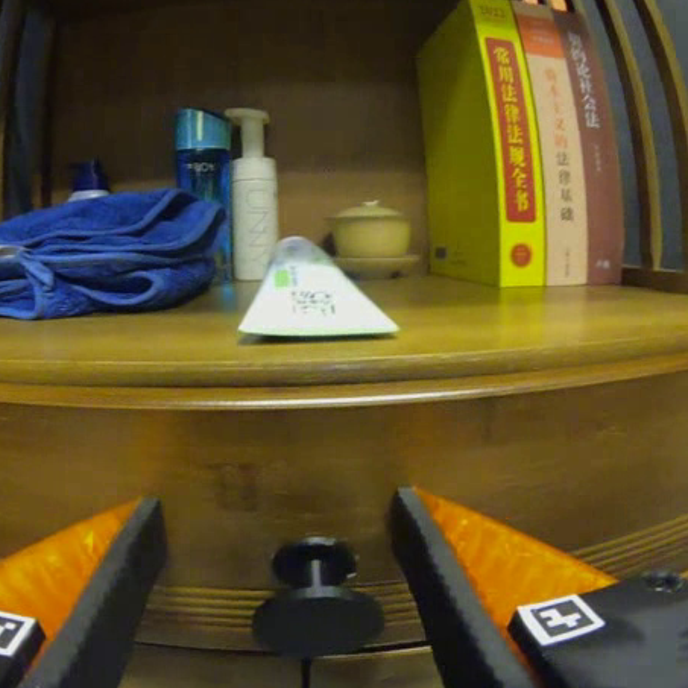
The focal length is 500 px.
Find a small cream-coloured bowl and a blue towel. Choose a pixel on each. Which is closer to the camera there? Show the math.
Small cream-coloured bowl: at (366, 225), depth ≈ 44.0 cm
Blue towel: at (117, 252), depth ≈ 26.4 cm
Comparison: 26.4 < 44.0
Closer: blue towel
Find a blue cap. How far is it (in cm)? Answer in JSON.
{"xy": [198, 126], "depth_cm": 43.9}
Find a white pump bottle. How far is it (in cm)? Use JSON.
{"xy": [252, 172], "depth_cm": 47.1}
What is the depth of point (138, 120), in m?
0.511
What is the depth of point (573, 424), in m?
0.146
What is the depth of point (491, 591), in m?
0.083
